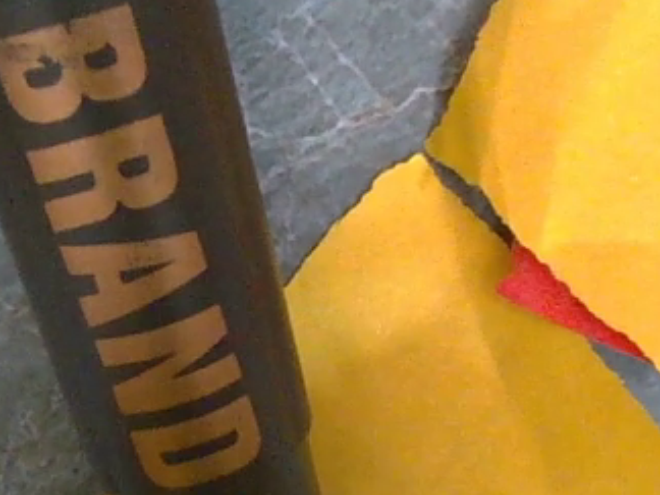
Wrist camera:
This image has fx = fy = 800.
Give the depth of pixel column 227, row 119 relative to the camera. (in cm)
6.7 cm
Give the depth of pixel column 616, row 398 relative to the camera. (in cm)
9.7 cm
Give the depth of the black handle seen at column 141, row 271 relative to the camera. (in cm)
6.4 cm
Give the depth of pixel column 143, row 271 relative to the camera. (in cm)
6.4 cm
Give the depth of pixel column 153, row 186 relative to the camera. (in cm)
6.2 cm
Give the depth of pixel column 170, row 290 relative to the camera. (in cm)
6.5 cm
